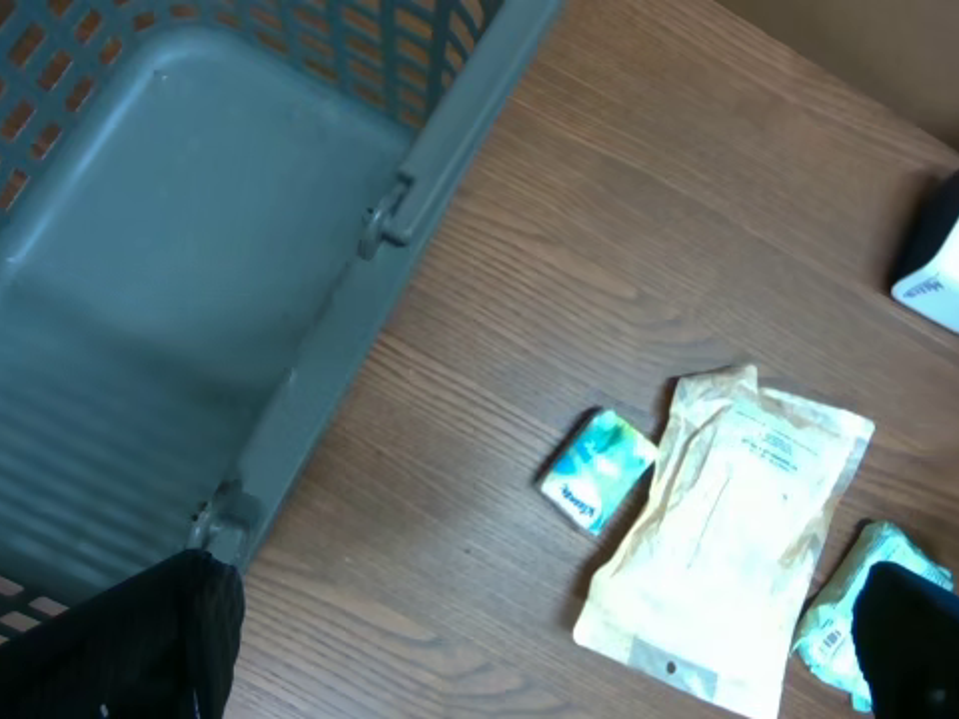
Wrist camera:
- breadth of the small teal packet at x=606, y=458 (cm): 5.0
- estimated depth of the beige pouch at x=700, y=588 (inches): 17.2
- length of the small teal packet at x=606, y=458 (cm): 7.3
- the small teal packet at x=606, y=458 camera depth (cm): 44.0
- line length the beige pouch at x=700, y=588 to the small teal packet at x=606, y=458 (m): 0.108
